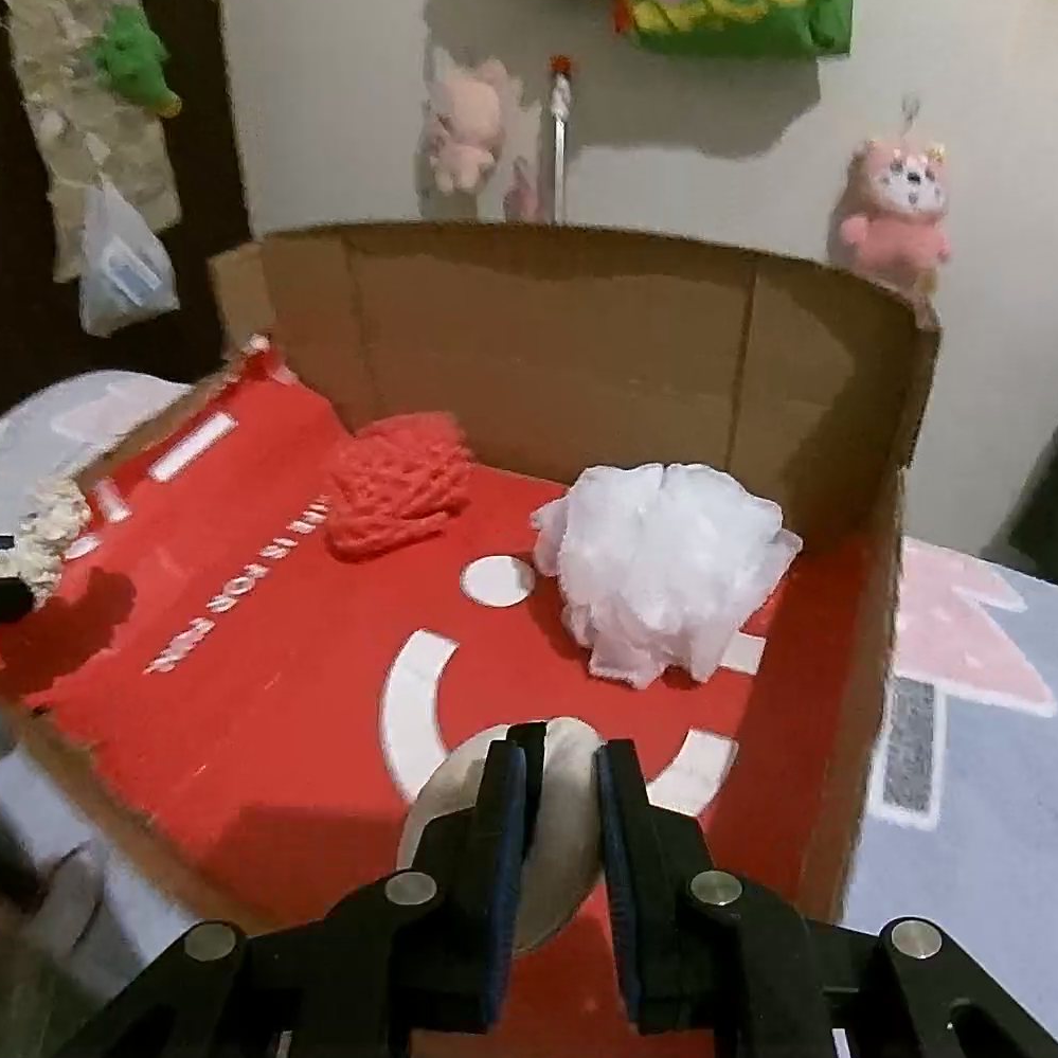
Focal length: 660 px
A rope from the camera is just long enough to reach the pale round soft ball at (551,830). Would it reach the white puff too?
no
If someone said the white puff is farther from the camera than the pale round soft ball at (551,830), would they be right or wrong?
right
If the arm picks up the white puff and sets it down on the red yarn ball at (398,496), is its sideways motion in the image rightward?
no
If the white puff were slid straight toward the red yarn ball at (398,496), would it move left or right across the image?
left
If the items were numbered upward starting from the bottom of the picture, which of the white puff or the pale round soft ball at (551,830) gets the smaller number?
the pale round soft ball
